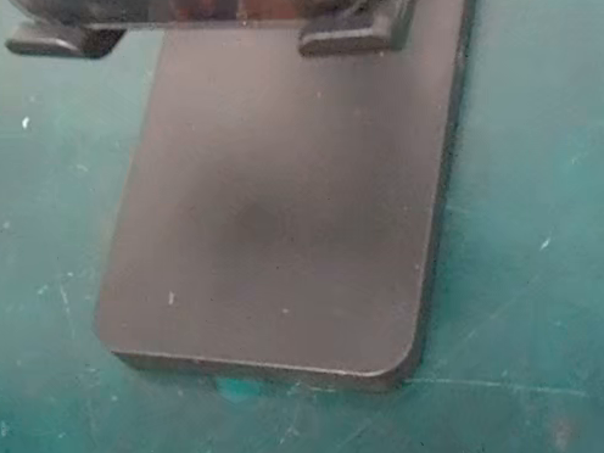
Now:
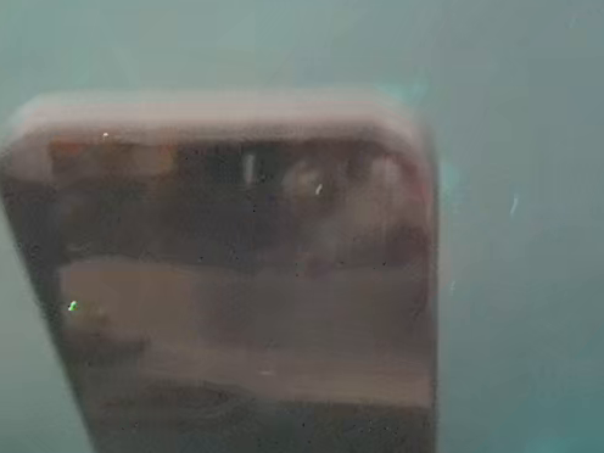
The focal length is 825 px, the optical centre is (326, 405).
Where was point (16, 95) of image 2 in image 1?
out of view
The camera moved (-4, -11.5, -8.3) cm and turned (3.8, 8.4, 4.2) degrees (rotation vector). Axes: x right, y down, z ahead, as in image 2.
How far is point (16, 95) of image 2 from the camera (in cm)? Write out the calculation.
Same point in image 1: out of view, so can't triangulate
Depth ≈ 36.3 cm
